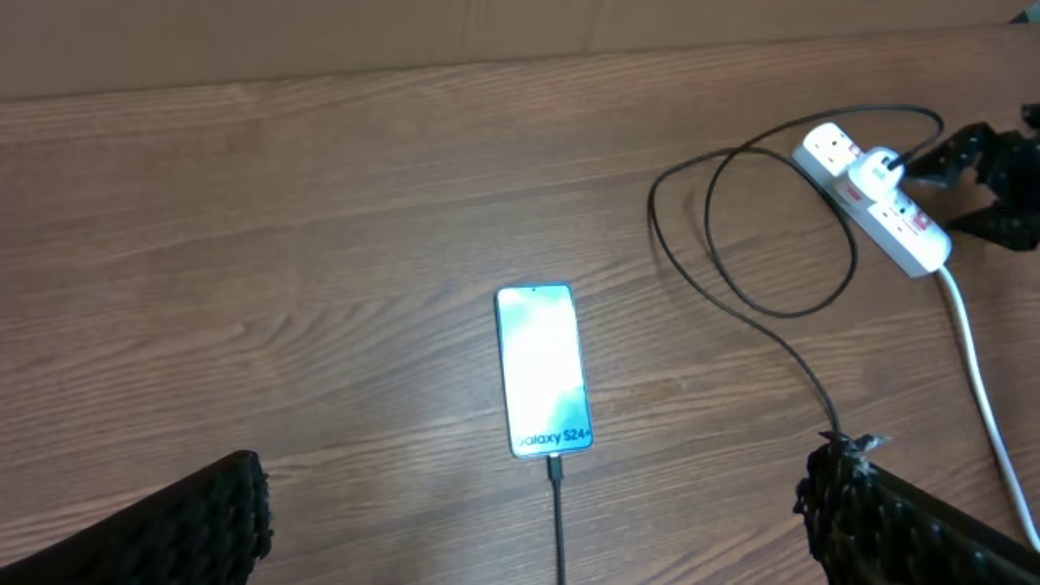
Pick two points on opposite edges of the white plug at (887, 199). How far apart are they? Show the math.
Real size: about 20.7 cm
Edges: (816, 128), (947, 259)
Size in pixels = sqrt((947 - 816)^2 + (259 - 128)^2) = 185 px
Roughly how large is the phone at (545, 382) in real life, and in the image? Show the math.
Real size: about 15.7 cm
Edges: (534, 284), (553, 452)
Size in pixels = sqrt((553 - 534)^2 + (452 - 284)^2) = 169 px
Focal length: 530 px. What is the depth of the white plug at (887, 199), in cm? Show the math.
Depth = focal length * real size / size in pixels = 530 * 20.7 / 185 = 59.3 cm
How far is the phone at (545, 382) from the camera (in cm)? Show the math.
Depth = focal length * real size / size in pixels = 530 * 15.7 / 169 = 49.2 cm
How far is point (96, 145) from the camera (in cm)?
49.2
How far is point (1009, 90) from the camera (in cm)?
72.4
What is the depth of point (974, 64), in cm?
72.7
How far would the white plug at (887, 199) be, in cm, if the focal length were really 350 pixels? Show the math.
Depth = focal length * real size / size in pixels = 350 * 20.7 / 185 = 39.2 cm
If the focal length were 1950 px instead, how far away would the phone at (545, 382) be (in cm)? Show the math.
Depth = focal length * real size / size in pixels = 1950 * 15.7 / 169 = 181.2 cm
